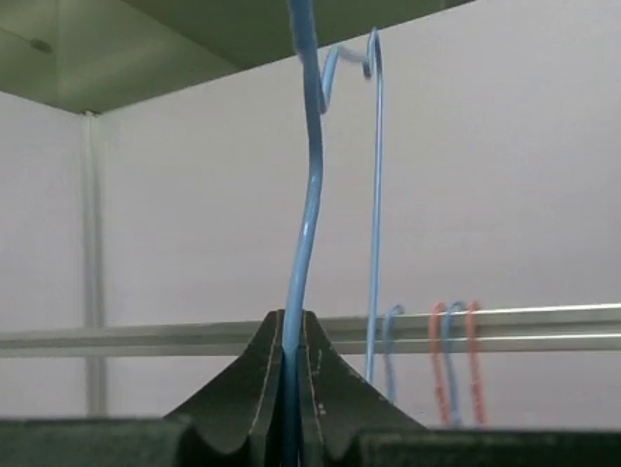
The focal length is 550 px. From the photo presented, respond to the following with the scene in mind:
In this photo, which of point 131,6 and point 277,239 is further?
point 131,6

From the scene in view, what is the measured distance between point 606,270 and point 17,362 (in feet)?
3.054

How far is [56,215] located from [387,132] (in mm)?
622

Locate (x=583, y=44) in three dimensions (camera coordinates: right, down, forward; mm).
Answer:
(334, -230, 687)

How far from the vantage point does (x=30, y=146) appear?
3.161 ft

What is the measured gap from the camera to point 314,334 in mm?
124

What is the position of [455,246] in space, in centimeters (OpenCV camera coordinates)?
(19.3, 1.8, 73.5)

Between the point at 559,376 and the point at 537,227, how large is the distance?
7.50 inches

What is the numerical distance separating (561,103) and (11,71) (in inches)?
78.19

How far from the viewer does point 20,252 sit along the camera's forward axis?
93.2 cm

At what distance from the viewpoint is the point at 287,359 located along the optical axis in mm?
115

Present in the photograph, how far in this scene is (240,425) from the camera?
0.075m

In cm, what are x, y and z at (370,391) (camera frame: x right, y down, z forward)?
(1.0, 2.7, 9.1)

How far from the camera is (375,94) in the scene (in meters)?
0.797

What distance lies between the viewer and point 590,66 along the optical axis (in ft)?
2.236

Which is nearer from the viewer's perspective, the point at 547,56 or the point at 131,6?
the point at 547,56

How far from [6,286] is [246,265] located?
41.7 cm

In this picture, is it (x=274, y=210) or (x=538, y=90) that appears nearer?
(x=538, y=90)

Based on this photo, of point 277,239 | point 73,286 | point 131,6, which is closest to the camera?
point 277,239

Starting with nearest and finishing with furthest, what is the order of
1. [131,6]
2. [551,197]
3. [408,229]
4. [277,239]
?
[551,197], [408,229], [277,239], [131,6]

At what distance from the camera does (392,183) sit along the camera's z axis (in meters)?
0.784

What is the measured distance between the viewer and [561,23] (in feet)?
2.302

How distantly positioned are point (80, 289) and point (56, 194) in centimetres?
18.1
